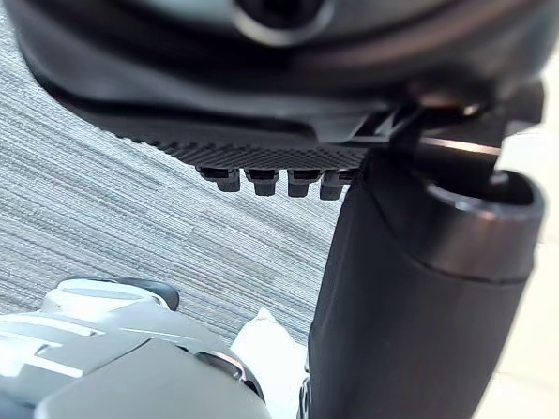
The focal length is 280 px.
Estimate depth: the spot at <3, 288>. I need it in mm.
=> 455 millimeters
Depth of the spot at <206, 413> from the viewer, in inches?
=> 3.0 inches
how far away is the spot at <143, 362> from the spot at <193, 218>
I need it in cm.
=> 50.9 centimeters
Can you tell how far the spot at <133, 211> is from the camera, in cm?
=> 53.7 centimeters
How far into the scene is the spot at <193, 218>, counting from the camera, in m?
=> 0.568 meters
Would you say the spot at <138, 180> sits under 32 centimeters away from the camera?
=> no
